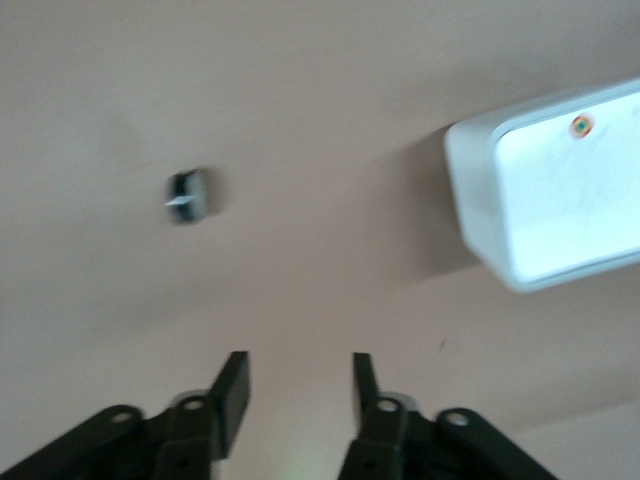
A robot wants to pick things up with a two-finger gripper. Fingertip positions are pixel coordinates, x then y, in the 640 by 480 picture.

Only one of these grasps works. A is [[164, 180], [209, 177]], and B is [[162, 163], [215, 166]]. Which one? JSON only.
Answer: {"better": "A", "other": "slips"}

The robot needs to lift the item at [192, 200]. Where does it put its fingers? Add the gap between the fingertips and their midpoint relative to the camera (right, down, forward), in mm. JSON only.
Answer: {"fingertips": [[158, 201], [225, 195]], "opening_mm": 70, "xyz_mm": [-137, -48, 403]}

